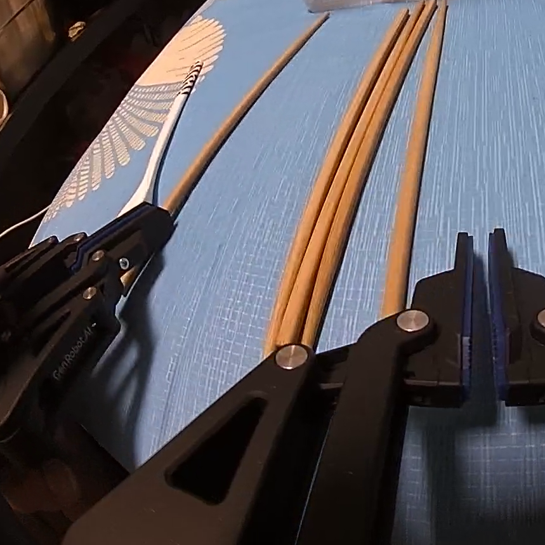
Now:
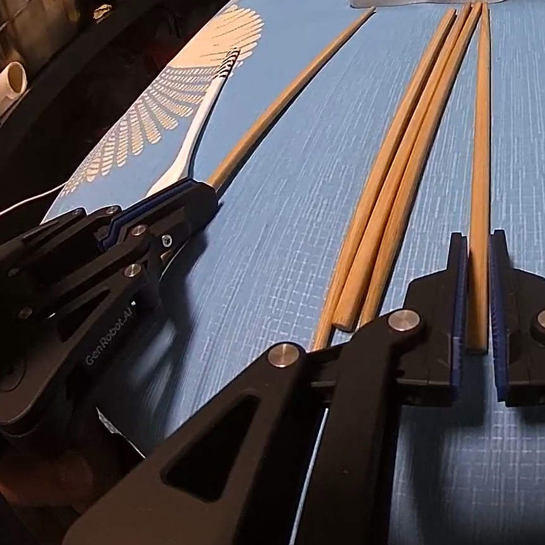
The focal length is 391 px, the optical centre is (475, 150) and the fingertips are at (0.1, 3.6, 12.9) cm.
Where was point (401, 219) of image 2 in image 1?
[340, 237]
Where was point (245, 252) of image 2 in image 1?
[202, 273]
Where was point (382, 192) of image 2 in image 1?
[323, 210]
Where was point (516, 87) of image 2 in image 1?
[463, 90]
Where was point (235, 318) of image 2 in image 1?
[194, 337]
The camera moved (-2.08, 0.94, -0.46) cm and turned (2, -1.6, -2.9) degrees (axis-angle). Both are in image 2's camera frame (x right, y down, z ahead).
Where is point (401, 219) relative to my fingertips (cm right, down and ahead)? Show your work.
Same point in image 1: (340, 237)
Lens distortion: too large to triangulate
Depth ≈ 14.1 cm
Right of the camera = (x - centre x) · depth / focal length = (401 - 475) · 14.1 / 391 = -2.7 cm
Down from the camera = (y - centre y) · depth / focal length = (219 - 150) · 14.1 / 391 = 2.5 cm
From the fingertips = (right, down, depth) - fingertips = (-2.7, 2.5, 14.1) - (0.1, 3.6, 12.9) = (-2.8, -1.1, 1.2) cm
Between the fingers? maybe
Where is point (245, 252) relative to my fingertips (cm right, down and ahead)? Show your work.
Same point in image 1: (202, 273)
Lens distortion: too large to triangulate
Depth ≈ 13.5 cm
Right of the camera ≈ -9.4 cm
Down from the camera ≈ 4.1 cm
From the fingertips = (right, down, depth) - fingertips = (-9.4, 4.1, 13.5) - (0.1, 3.6, 12.9) = (-9.5, 0.5, 0.6) cm
Between the fingers? no
